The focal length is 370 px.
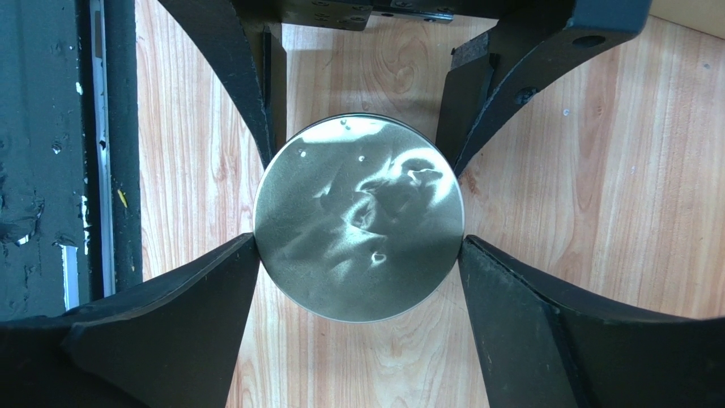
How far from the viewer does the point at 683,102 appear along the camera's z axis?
180 mm

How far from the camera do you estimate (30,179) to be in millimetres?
244

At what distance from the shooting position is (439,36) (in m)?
0.19

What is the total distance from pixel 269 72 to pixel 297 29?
3.28 inches

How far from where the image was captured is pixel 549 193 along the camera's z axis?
195 mm

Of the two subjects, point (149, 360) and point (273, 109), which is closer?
point (149, 360)

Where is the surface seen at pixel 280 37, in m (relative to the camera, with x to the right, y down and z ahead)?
(-0.036, -0.077, 0.170)

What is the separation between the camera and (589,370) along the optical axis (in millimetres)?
64

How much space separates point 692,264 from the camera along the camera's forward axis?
0.616 ft

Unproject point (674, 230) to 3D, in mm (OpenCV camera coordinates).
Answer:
(164, 14, 187)

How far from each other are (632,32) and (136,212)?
286mm

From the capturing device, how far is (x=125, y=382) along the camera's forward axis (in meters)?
0.07

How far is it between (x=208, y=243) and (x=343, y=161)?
0.452 feet

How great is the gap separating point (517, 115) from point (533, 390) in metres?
0.15

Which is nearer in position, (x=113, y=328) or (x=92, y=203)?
(x=113, y=328)

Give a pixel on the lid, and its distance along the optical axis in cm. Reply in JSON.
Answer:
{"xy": [359, 217], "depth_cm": 13.9}

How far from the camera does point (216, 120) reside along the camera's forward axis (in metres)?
0.22

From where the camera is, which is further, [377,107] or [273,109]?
[377,107]
